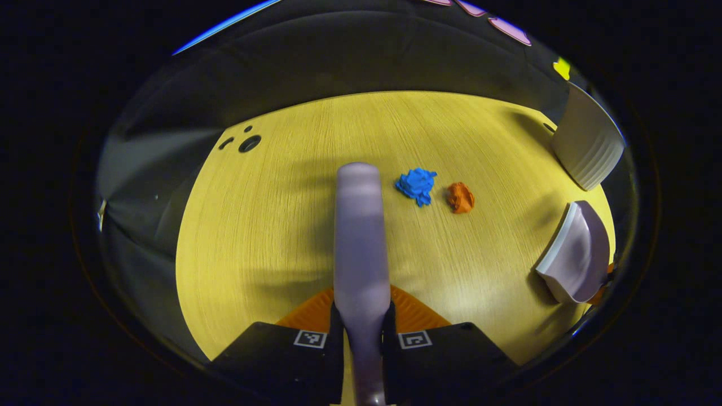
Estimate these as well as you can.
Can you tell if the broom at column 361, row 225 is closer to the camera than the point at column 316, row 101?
Yes
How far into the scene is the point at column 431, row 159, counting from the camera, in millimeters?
About 225mm
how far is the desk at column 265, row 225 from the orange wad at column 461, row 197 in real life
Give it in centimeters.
About 23.5cm
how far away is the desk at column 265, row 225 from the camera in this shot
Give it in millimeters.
About 198mm
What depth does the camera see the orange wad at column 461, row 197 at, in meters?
About 0.184m
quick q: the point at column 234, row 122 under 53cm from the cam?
Yes
